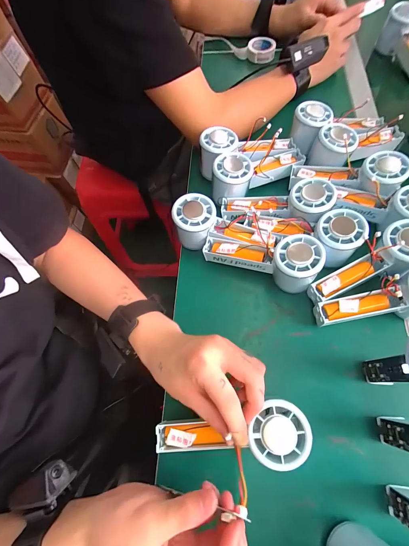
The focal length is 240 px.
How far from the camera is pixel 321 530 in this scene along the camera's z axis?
216mm

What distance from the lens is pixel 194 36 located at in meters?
0.619

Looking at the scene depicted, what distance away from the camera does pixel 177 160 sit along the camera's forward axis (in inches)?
22.25

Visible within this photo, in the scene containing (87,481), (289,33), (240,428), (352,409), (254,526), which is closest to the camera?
(240,428)

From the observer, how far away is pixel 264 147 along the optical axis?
0.401 m

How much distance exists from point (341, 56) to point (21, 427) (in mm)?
792

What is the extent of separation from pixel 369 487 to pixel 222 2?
0.863 metres

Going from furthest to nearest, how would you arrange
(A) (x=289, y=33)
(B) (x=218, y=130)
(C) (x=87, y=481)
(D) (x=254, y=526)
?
(A) (x=289, y=33), (B) (x=218, y=130), (C) (x=87, y=481), (D) (x=254, y=526)

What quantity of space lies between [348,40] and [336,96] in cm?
8.1

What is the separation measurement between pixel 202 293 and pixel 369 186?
0.927 ft

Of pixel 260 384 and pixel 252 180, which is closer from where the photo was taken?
pixel 260 384

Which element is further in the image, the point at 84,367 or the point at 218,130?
the point at 218,130

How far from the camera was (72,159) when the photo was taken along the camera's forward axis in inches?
44.73

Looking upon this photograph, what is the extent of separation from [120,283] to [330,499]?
334mm

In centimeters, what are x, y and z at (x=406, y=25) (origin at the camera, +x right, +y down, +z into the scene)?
(39.0, -47.1, 49.7)

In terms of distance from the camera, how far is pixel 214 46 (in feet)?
1.925

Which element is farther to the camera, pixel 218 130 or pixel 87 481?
pixel 218 130

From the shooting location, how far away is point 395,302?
0.911 feet

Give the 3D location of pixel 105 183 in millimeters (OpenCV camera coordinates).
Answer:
(-266, -237, 695)

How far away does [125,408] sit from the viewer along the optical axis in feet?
1.096

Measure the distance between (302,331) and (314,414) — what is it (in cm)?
9.6

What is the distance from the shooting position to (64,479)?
22.8 cm

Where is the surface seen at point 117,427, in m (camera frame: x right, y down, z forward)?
(-0.120, 0.216, 0.322)
